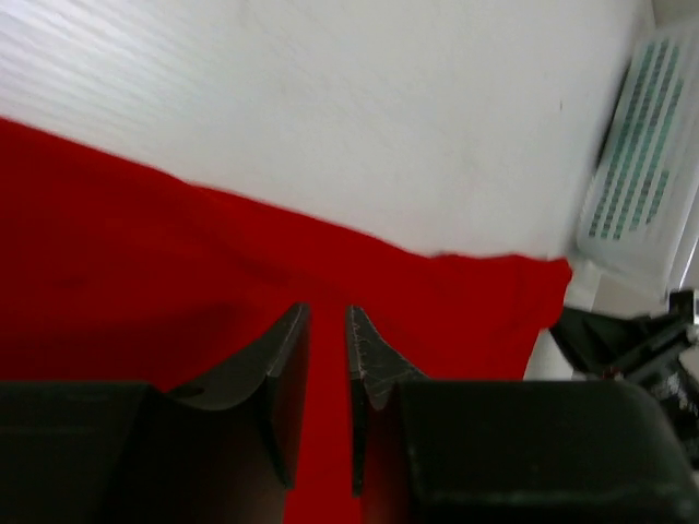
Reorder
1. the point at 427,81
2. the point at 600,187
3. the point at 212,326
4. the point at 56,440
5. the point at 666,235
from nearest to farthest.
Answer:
1. the point at 56,440
2. the point at 212,326
3. the point at 427,81
4. the point at 666,235
5. the point at 600,187

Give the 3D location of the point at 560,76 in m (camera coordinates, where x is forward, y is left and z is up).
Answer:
(0.372, -0.193, 0.166)

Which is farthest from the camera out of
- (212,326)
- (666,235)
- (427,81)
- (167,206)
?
(666,235)

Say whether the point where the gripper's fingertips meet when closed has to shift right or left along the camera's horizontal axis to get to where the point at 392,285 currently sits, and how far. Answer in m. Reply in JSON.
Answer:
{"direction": "right", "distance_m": 0.036}

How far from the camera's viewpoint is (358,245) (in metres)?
0.226

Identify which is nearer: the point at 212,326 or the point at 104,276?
the point at 104,276

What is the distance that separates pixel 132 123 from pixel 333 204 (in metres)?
0.098

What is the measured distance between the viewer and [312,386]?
222 millimetres

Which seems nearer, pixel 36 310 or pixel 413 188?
pixel 36 310

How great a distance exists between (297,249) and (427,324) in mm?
135

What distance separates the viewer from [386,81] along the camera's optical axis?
21.4 centimetres

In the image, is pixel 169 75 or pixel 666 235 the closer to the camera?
pixel 169 75

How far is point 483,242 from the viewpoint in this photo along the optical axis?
0.338 metres

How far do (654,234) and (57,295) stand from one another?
20.85 inches

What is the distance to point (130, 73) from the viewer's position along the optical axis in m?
0.131

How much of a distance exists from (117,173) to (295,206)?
0.076 m

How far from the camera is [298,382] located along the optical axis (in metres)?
0.114

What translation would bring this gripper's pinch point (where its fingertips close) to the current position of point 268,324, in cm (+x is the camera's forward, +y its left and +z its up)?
(4.4, 2.8, -1.0)

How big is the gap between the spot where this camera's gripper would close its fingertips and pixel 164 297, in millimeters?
60

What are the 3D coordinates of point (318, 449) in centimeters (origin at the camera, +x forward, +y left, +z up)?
(23.5, 1.3, -10.1)

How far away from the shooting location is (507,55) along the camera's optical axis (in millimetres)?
296

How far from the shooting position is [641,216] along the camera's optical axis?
0.462 m

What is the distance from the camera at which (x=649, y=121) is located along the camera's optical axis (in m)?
0.478

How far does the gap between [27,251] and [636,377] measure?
481 mm

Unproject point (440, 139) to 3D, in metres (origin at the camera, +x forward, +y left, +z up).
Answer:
(0.262, -0.061, 0.078)

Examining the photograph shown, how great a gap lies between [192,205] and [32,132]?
0.051 meters

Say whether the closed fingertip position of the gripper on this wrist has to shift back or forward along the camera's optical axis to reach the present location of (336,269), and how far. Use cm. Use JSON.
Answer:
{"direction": "forward", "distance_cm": 6.8}
